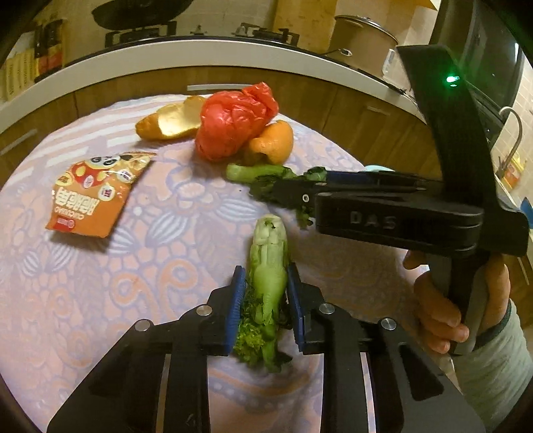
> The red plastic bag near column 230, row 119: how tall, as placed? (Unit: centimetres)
It stands 7.2 centimetres high.
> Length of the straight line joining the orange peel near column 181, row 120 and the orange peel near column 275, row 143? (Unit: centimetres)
Estimated: 12.6 centimetres.
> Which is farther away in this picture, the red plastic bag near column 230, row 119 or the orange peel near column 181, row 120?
The more distant is the orange peel.
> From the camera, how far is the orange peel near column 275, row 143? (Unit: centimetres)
It's 17.4 centimetres away.
